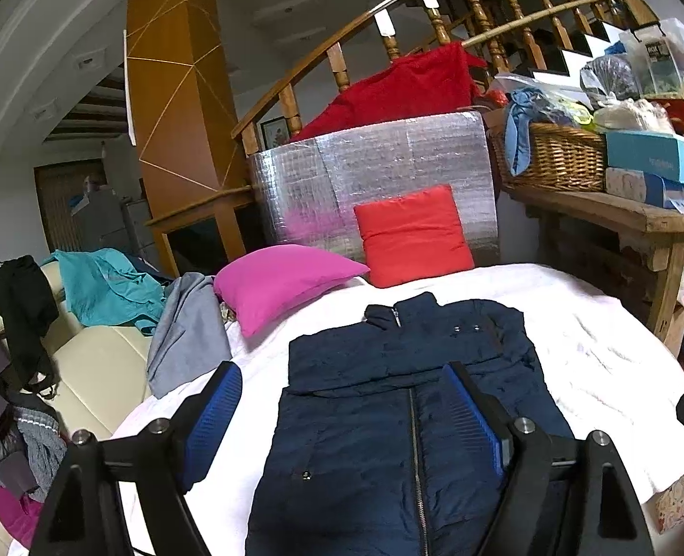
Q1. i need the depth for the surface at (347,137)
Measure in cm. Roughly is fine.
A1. 112 centimetres

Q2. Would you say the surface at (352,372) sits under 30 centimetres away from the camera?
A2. No

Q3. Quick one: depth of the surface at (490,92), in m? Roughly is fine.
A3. 0.78 metres

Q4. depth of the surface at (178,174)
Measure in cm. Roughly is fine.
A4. 102 centimetres

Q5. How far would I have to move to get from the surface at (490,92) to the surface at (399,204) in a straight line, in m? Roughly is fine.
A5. 0.57 metres

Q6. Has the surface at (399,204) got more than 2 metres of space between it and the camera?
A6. No

